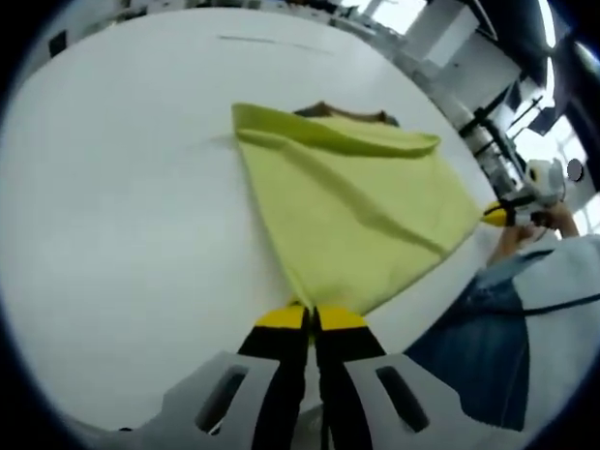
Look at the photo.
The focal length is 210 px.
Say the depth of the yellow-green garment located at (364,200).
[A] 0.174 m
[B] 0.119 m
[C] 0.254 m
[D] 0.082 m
A
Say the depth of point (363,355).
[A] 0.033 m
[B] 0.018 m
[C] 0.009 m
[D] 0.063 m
D
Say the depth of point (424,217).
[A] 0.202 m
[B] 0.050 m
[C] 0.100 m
A
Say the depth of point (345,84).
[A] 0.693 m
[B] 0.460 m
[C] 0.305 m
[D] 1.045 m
C
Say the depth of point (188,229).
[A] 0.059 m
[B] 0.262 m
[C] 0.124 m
C
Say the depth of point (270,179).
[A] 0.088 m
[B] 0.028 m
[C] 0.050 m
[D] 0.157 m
D
